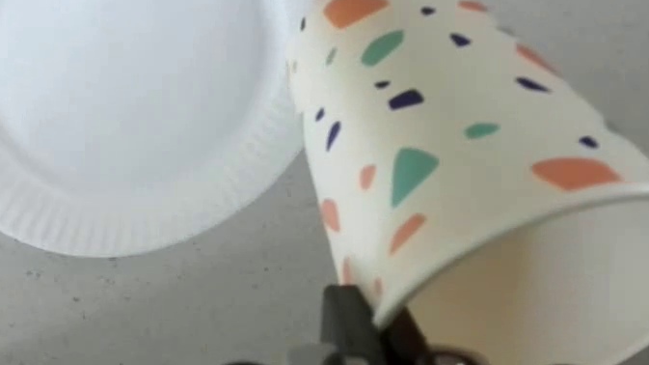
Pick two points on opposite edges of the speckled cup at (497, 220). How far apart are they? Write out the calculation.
Physical span: about 13.0 cm
Endpoints: (289, 48), (648, 345)
Span in pixels = sqrt((648 - 289)^2 + (345 - 48)^2) = 466 px
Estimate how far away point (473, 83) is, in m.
0.163
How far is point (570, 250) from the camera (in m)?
0.190
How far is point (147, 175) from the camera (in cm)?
41.1
